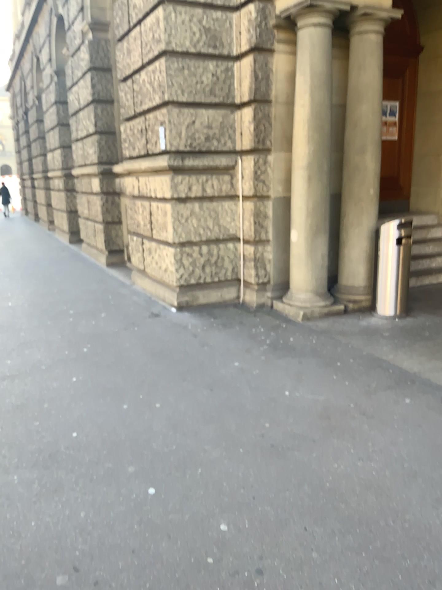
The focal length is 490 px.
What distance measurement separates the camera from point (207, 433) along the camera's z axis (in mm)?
3053

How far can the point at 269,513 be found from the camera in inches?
91.1

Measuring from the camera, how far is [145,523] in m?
2.26

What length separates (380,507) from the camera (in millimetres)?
2346

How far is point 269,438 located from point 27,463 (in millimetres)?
1396

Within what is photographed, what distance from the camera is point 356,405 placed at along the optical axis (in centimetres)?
337

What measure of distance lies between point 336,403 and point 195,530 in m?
1.54

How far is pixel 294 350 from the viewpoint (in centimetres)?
446

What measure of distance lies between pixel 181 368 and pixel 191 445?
1194 millimetres

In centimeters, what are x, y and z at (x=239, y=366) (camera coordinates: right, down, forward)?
(16, 65, 412)

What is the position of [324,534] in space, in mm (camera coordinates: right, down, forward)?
(462, 1086, 2178)

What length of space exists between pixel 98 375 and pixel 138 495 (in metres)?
1.64

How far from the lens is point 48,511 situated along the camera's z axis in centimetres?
235

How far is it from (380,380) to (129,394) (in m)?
1.90

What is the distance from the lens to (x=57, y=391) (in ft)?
12.1

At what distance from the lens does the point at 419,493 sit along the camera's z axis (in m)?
2.44

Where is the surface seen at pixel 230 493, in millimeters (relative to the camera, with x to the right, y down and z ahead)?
(51, 1022, 2467)
